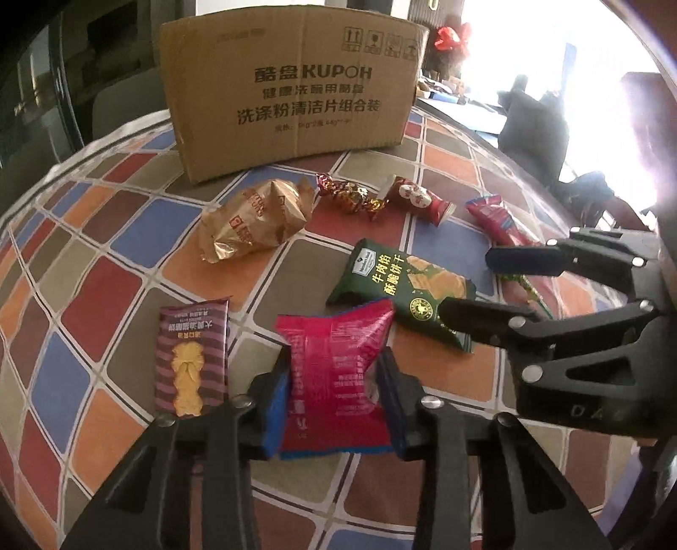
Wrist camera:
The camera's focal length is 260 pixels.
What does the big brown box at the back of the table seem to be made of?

Cardboard

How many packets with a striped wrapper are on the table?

One

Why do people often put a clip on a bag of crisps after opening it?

A clip helps keep air and moisture out so the crisps stay crunchy.

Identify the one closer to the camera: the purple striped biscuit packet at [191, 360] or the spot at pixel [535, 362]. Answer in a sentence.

The spot at pixel [535, 362] is the nearer one.

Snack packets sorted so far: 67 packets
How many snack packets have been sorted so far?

67 packets

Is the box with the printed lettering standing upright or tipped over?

Standing upright

